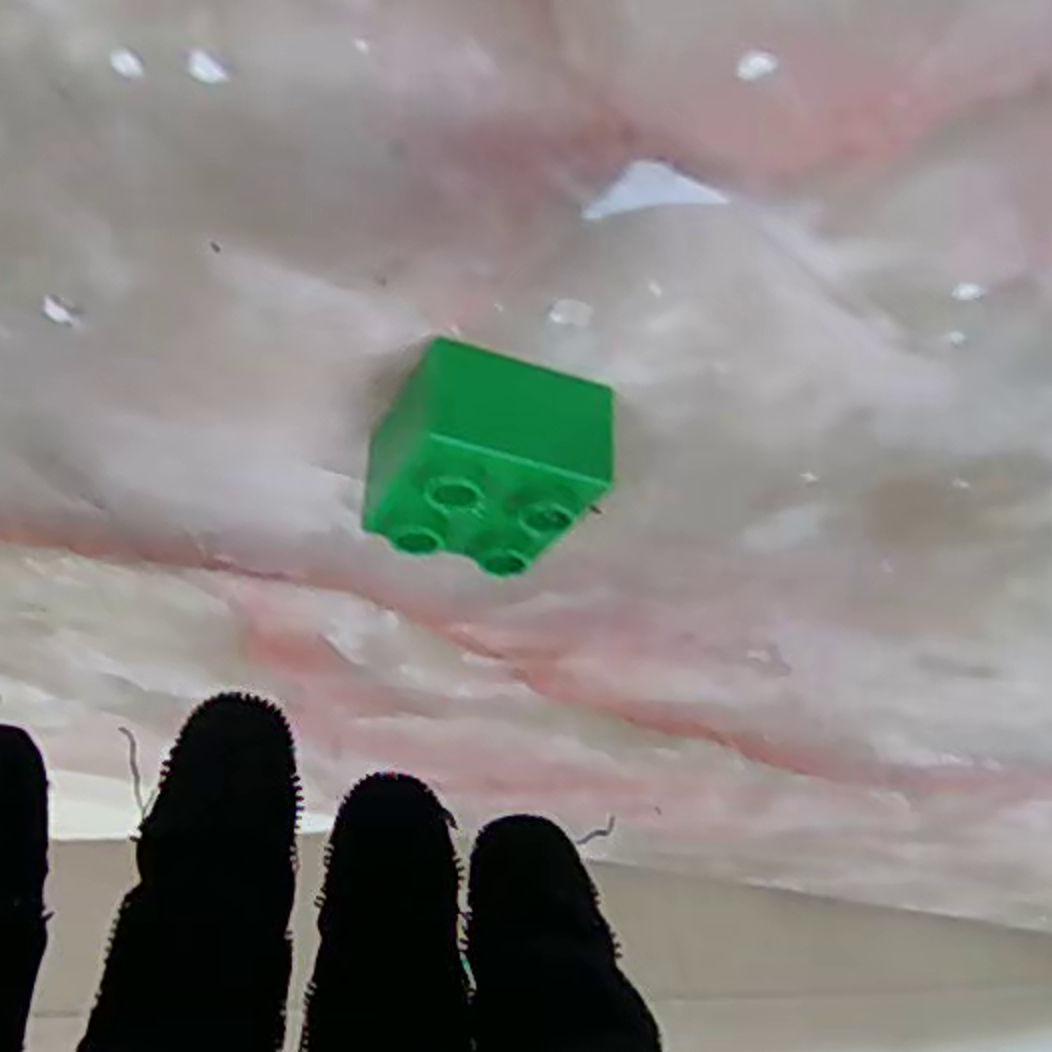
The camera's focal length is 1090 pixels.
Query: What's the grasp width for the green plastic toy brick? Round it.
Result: Roughly 4 cm
